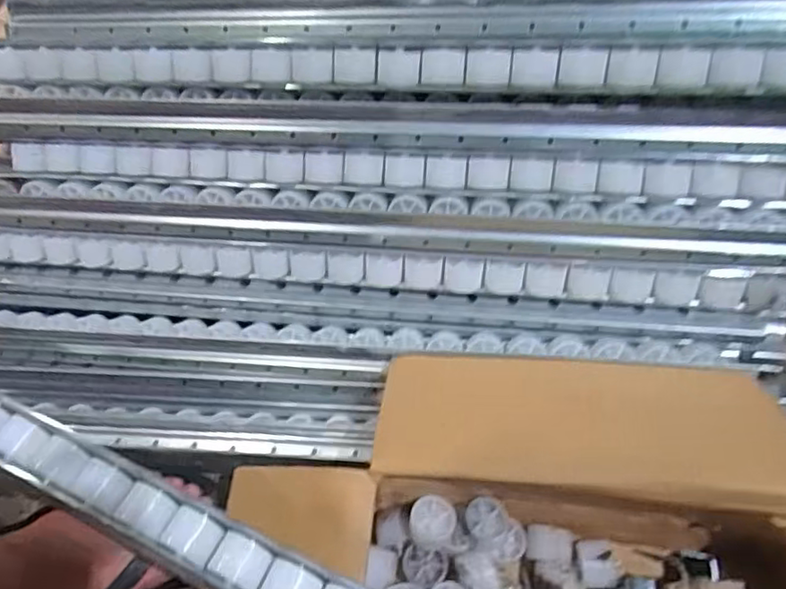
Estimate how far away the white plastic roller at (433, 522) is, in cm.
47.6
